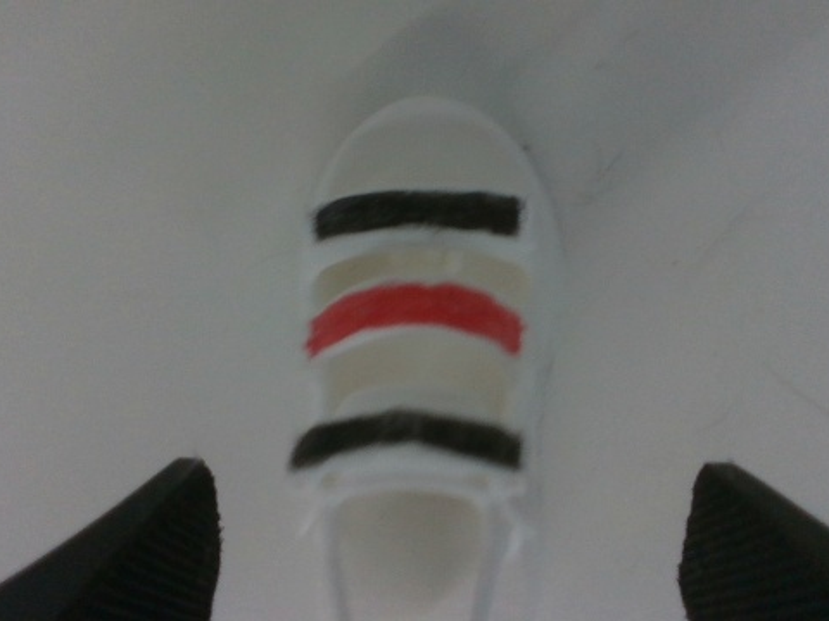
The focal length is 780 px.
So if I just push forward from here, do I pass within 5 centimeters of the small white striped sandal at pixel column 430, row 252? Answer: yes
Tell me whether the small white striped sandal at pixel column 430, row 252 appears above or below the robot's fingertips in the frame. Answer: In the frame, the small white striped sandal at pixel column 430, row 252 is above the robot's fingertips.
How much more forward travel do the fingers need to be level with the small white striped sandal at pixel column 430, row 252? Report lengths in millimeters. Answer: 50 millimeters from the fingertips.
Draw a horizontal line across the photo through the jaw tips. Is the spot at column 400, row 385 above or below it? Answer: The spot at column 400, row 385 appears above the jaw tips in the photo.
